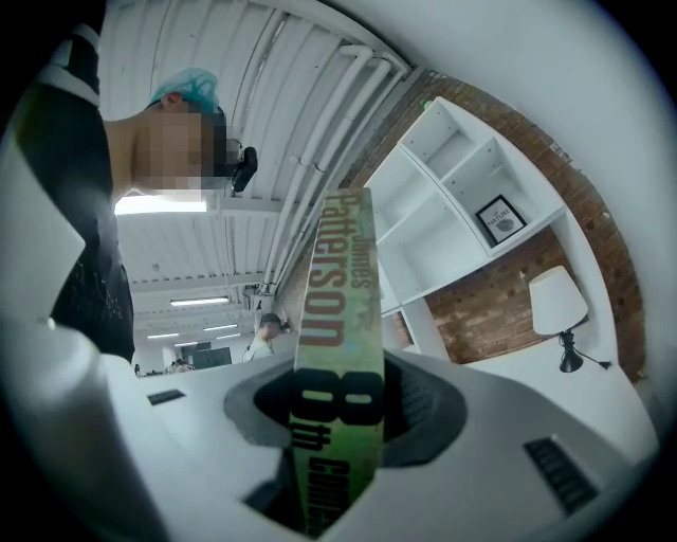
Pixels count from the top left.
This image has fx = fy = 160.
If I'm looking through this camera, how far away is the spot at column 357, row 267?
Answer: It's about 9.9 centimeters away.
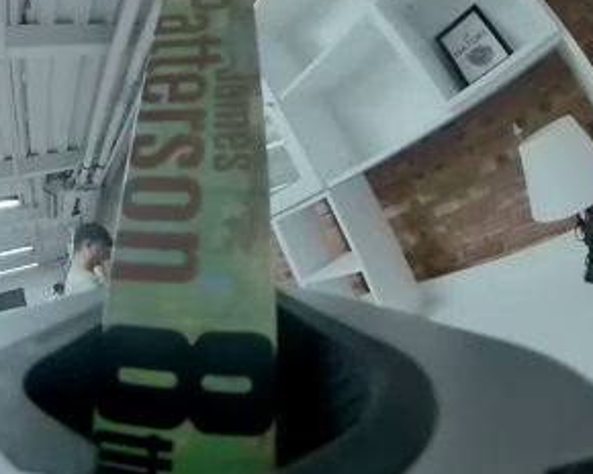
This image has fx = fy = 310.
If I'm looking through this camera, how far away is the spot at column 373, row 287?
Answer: It's about 96.0 centimeters away.
